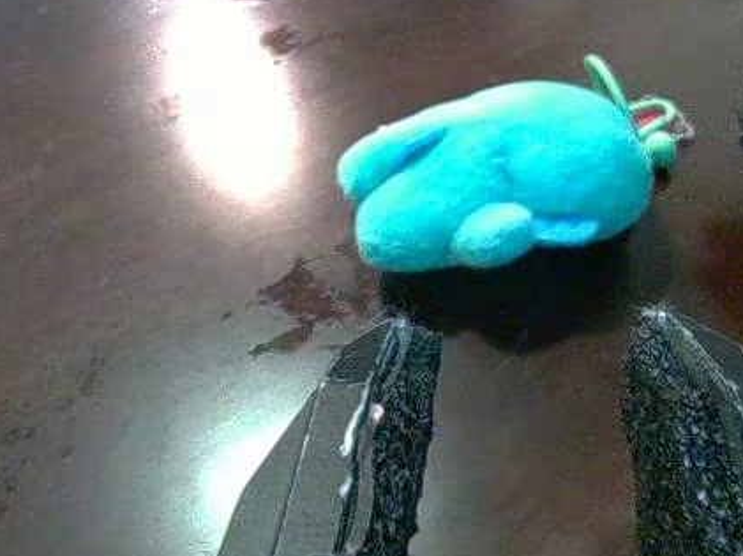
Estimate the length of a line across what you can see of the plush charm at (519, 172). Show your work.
Actual size ≈ 5.1 cm
Opposite edges: (493, 89), (542, 245)
Size in the image = √((542 - 493)² + (245 - 89)²) = 164 px
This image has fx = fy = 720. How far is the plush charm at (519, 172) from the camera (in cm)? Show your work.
Distance = focal length · actual size / size in the image = 720 · 5.1 / 164 = 22.4 cm
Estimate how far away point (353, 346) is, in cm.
9.9
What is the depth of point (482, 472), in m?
0.183
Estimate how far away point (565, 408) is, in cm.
19.6
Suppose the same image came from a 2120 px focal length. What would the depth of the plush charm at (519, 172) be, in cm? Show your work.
Distance = focal length · actual size / size in the image = 2120 · 5.1 / 164 = 65.9 cm
